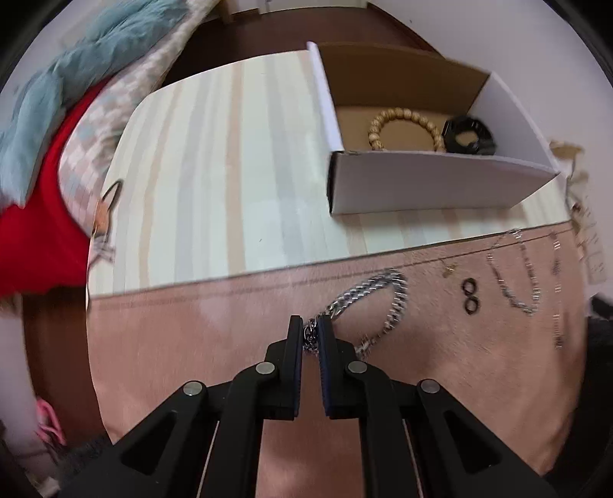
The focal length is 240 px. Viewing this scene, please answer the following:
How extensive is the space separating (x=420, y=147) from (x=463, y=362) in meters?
0.179

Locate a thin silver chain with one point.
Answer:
(513, 264)

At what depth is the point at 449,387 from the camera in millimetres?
130

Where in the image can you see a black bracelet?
(469, 136)

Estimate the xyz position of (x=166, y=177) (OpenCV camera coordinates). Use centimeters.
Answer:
(-13.2, -7.7, 18.0)

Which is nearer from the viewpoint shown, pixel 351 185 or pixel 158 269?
pixel 351 185

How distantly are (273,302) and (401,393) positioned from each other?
10.3 cm

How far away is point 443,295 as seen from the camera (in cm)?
14.5

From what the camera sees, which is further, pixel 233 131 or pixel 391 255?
pixel 233 131

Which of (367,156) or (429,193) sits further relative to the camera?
(429,193)

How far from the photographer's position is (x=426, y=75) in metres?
0.141

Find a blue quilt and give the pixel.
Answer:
(76, 69)

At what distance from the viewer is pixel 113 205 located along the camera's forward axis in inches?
7.05

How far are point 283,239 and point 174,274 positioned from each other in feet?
0.290

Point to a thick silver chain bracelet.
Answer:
(377,291)

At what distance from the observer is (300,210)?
164 millimetres

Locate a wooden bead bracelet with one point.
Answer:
[402, 114]

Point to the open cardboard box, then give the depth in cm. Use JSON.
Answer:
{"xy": [422, 184], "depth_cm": 12.1}

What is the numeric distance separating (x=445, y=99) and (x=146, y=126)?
339 mm

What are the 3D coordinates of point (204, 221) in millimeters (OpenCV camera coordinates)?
(-80, -30, 166)

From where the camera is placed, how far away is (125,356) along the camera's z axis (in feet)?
0.471

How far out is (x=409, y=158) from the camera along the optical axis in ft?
0.318

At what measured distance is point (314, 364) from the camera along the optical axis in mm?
140
